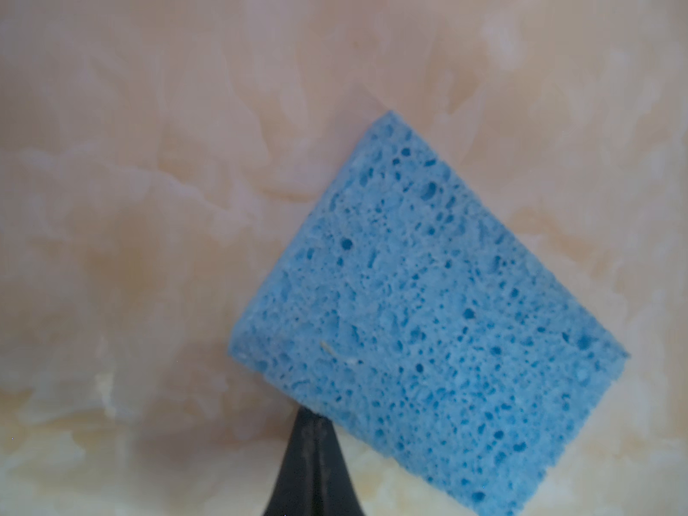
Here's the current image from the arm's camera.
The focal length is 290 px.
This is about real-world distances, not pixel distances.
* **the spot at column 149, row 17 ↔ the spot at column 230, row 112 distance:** 2.8 centimetres
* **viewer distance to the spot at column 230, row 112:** 7.8 centimetres
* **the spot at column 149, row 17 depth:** 6.9 centimetres
